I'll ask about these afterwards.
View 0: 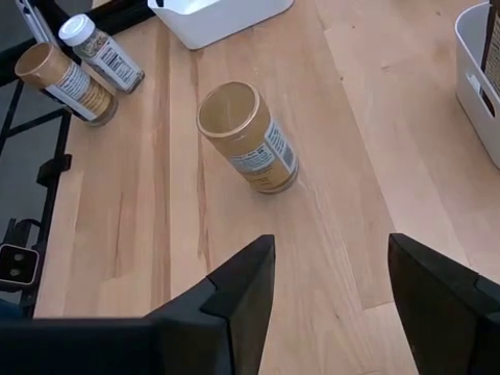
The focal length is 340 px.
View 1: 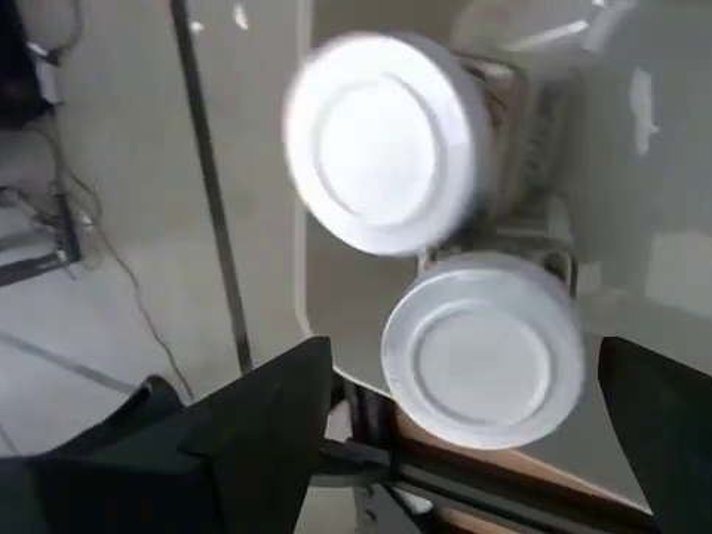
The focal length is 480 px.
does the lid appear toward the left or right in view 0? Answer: Left.
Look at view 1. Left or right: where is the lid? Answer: Right.
